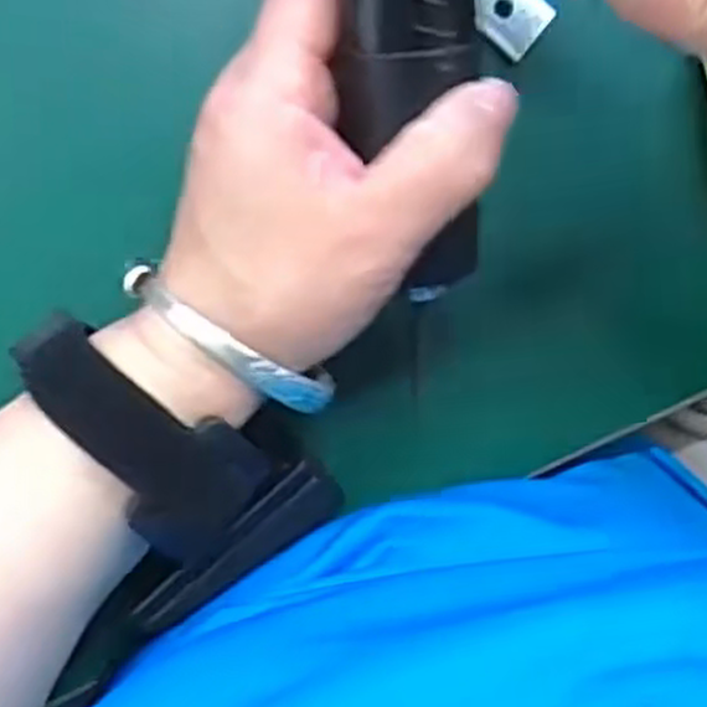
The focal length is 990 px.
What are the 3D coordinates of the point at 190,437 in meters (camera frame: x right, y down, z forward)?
(-0.041, 0.021, 0.249)

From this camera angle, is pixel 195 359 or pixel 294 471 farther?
pixel 294 471

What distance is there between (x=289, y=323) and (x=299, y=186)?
0.033m

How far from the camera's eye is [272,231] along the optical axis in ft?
0.759

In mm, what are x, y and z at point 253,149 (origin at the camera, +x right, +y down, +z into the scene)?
(-23, -48, 231)

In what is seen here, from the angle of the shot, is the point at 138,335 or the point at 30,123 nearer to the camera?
the point at 138,335

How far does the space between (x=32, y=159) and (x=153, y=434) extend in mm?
132

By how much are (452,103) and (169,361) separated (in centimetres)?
9.3

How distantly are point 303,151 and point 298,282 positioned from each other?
31 mm

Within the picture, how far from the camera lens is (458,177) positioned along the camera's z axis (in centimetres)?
22.9

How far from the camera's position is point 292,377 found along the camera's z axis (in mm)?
251

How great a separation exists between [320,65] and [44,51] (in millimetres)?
127

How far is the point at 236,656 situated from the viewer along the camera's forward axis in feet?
0.820

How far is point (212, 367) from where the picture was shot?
0.811 ft

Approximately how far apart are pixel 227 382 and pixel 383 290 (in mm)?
46

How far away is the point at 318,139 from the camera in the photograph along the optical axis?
0.238 meters

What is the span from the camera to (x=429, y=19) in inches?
9.07

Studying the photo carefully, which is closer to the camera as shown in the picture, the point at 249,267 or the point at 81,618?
the point at 249,267

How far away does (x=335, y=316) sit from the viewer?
0.795 feet

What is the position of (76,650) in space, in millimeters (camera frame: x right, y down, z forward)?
(-82, 88, 295)

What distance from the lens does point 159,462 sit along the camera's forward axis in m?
0.246

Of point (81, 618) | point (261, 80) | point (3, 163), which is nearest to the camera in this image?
point (261, 80)

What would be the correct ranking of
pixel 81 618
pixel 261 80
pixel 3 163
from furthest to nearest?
pixel 3 163
pixel 81 618
pixel 261 80
